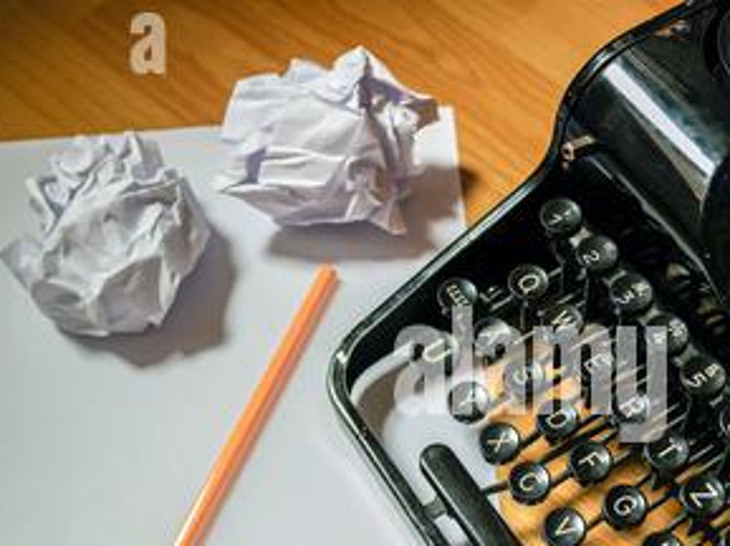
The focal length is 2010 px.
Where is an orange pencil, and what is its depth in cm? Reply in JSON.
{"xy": [218, 484], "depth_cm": 69.0}
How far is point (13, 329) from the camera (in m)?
0.72
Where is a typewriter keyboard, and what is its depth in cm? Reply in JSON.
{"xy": [690, 521], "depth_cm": 67.5}
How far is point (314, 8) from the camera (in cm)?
79.2
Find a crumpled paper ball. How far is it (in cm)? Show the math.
Pixel: (324, 142)
Endpoints: (228, 150), (438, 115)
Apparent size = √((438 - 228)² + (150 - 115)²) = 213 px
Actual size ≈ 7.7 cm
Depth = focal length × actual size / apparent size = 2010 × 7.7 / 213 = 72.7 cm
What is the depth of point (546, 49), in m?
0.78
